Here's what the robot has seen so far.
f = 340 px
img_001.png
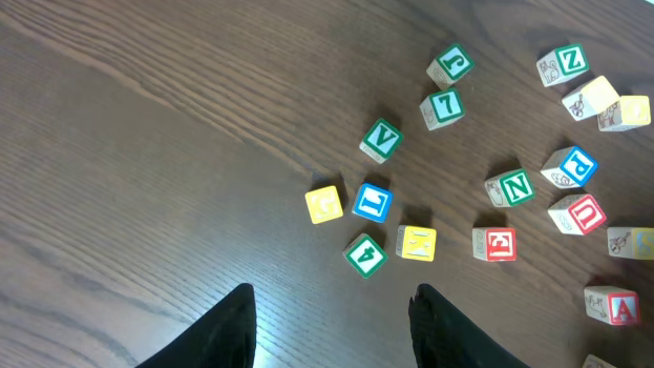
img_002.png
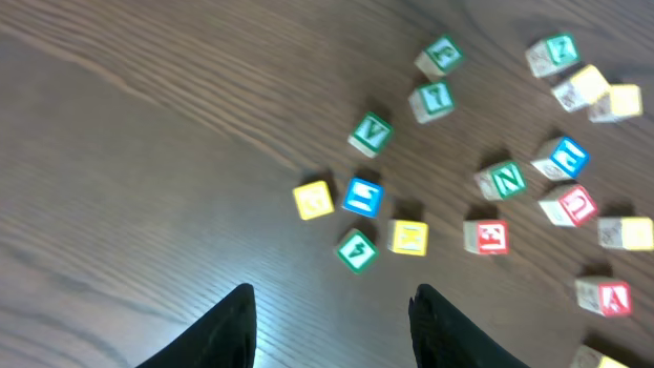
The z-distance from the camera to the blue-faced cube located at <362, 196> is 32 cm.
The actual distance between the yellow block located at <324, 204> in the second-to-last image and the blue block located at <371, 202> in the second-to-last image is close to 4 cm.
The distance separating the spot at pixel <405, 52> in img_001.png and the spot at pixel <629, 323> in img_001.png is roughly 34 cm.
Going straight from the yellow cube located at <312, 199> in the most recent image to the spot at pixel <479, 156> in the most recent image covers 18 cm.
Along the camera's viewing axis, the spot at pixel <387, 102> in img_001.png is 36 cm out.
